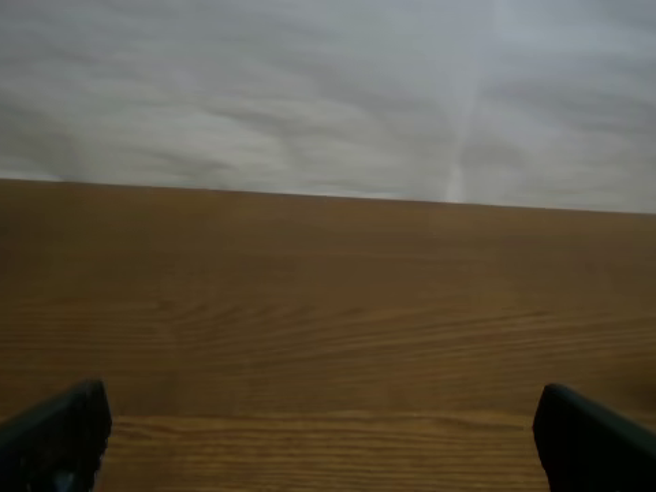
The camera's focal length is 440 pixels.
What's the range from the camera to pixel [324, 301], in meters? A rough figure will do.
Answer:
0.43 meters
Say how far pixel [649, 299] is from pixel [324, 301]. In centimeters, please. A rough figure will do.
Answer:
36 centimeters
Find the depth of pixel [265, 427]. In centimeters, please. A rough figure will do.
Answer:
30 centimeters
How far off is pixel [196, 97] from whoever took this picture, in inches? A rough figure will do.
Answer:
22 inches
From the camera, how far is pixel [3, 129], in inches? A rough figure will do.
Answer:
22 inches
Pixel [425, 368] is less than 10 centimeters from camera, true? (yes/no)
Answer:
no
